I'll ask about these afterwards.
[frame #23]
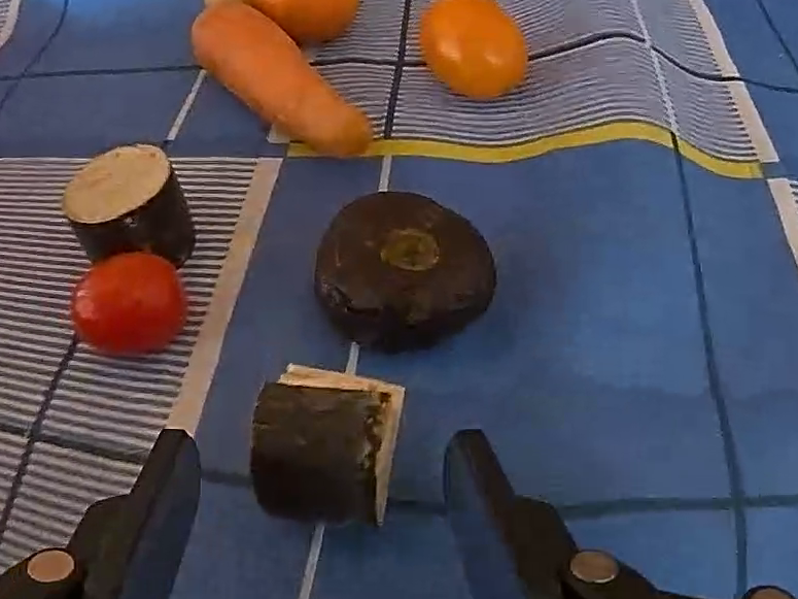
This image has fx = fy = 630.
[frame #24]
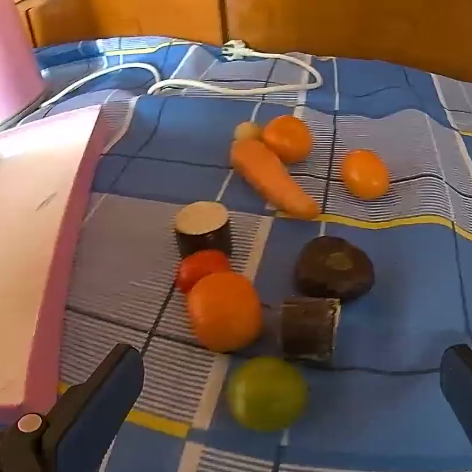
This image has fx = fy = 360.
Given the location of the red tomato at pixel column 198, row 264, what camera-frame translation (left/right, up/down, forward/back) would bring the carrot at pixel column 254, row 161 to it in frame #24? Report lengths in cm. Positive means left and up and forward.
(2.3, -7.0, -7.0)
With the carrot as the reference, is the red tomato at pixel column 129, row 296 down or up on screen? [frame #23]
down
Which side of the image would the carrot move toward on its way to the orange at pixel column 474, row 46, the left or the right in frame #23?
right
